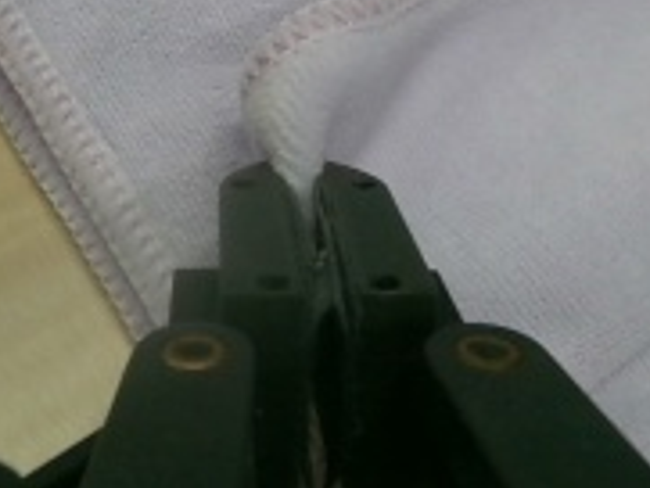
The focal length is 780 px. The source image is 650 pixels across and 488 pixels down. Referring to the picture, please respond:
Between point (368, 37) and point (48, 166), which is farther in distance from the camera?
point (368, 37)

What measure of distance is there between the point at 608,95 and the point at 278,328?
4.59 inches

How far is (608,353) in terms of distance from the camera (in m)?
0.129

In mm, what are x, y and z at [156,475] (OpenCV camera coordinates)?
(-12, 17, 57)

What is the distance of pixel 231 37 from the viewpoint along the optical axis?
0.437ft

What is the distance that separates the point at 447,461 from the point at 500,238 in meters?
0.069

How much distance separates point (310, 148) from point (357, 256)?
3.0 cm

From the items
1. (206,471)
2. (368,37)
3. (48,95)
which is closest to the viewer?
(206,471)

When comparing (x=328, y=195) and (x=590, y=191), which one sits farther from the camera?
(x=590, y=191)

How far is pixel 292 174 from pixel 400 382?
3.8 centimetres

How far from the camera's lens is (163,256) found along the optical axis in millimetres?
99

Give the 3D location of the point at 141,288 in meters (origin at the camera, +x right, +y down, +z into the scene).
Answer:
(-0.023, 0.006, 0.097)

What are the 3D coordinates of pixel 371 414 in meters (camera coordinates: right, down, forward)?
(0.004, 0.017, 0.081)

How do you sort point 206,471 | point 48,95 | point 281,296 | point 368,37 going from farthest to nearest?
1. point 368,37
2. point 48,95
3. point 281,296
4. point 206,471

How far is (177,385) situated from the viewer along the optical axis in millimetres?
66

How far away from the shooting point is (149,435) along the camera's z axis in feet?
0.199

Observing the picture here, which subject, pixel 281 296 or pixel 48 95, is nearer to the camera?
pixel 281 296

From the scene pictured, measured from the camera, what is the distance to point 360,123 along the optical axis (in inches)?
5.26

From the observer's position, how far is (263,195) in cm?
9.7

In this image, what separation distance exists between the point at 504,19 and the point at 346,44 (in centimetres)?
5.0

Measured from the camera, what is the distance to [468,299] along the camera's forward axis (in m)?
0.123

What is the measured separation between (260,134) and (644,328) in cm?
7.1

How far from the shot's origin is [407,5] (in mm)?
153
